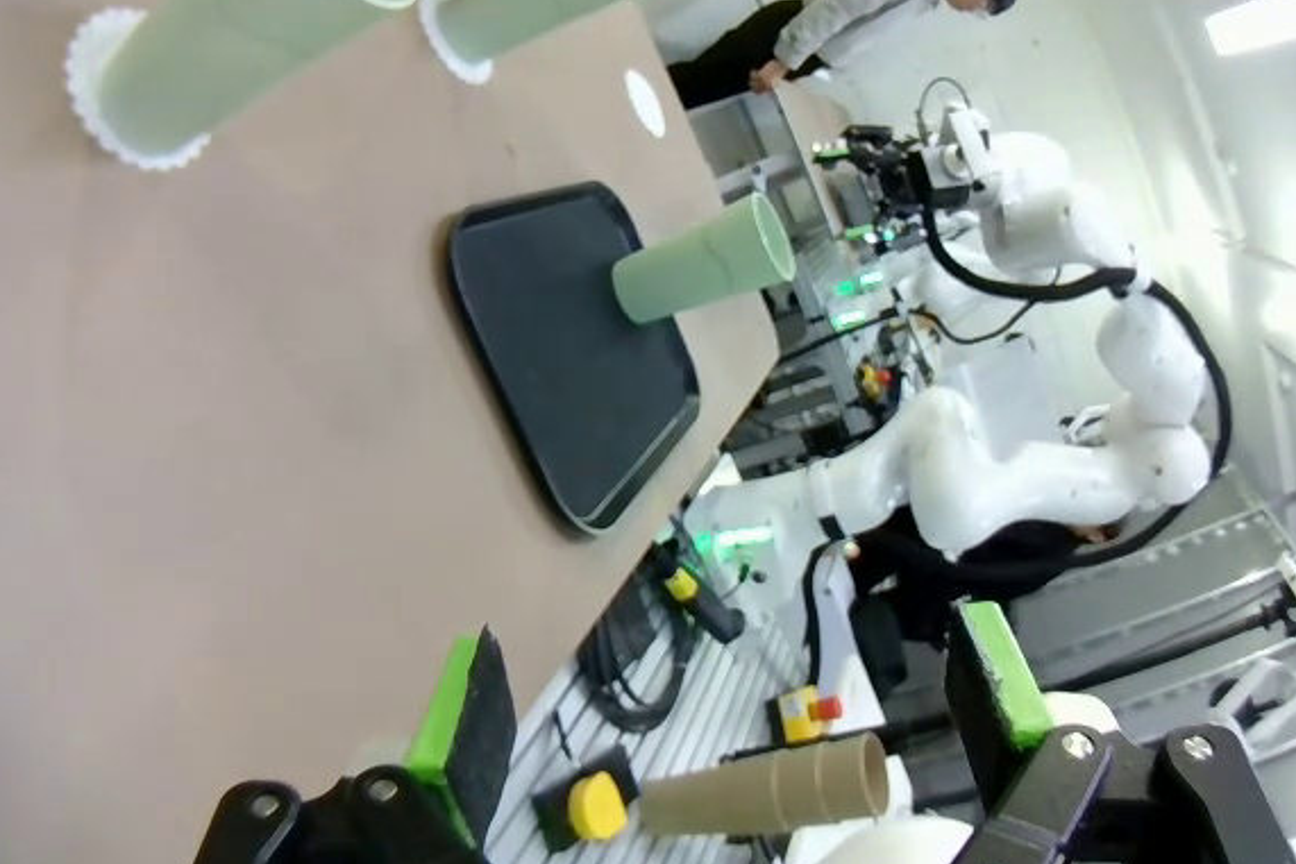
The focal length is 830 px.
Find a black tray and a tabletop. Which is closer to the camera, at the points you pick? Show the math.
Black tray: at (552, 354), depth ≈ 65.0 cm
Tabletop: at (230, 445), depth ≈ 35.3 cm
Comparison: 35.3 < 65.0
Answer: tabletop
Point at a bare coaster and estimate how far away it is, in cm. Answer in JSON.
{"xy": [645, 103], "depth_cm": 108.1}
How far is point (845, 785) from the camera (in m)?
0.694
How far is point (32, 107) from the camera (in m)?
0.288
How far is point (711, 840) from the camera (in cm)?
88.0
